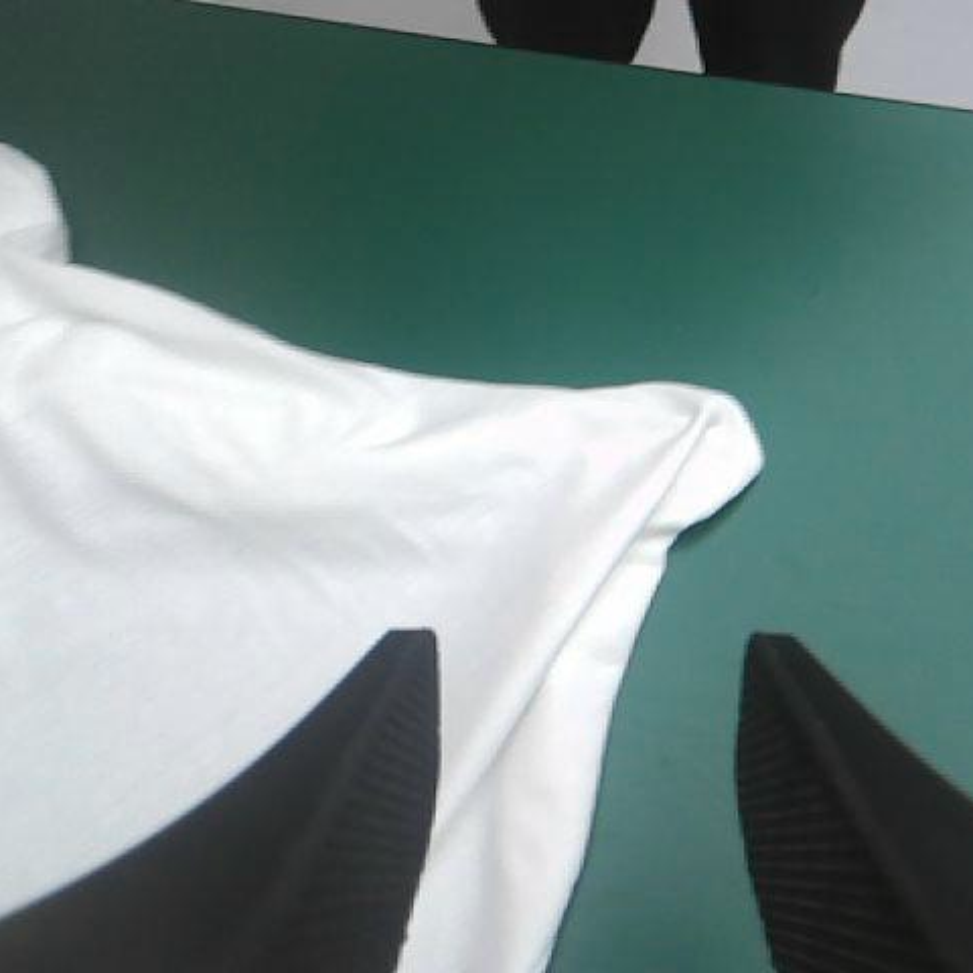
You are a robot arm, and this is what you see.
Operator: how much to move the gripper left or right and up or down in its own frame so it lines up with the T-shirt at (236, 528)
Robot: It's 16.1 centimeters left and 13.0 centimeters down in the gripper's frame.
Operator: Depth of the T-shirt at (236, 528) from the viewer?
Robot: Approximately 46.6 centimeters.
